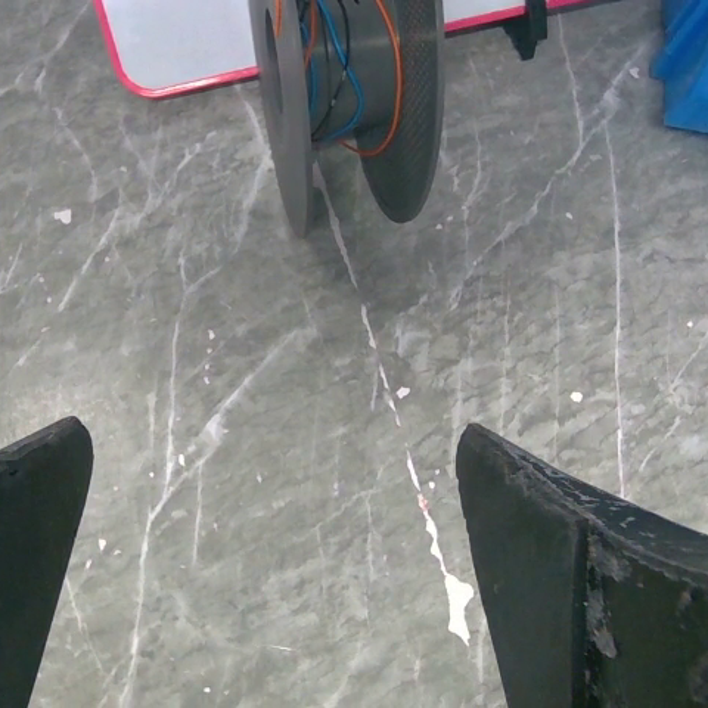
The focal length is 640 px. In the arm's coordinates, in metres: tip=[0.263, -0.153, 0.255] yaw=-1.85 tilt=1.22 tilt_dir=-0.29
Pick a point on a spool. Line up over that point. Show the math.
Spool: pixel (348, 65)
Where the gripper would land: (272, 520)
Gap right in the picture ≈ 0.034 m
Gap up in the picture ≈ 0.217 m
Picture right, in the arm's axes = (cos(yaw), sin(yaw)) = (cos(-1.85), sin(-1.85)) = (-0.276, -0.961)
Picture up, in the arm's axes = (-sin(yaw), cos(yaw)) = (0.961, -0.276)
Move = gap right × picture right + gap up × picture up = 0.034 × (-0.276, -0.961) + 0.217 × (0.961, -0.276) = (0.199, -0.093) m
Goal = tip + move = (0.263, -0.153) + (0.199, -0.093) = (0.462, -0.246) m
Distance to move = √(0.199² + (-0.093)²) = 0.220 m
Already lined up (within 0.02 m)? 0.220 ≥ 0.02, so no
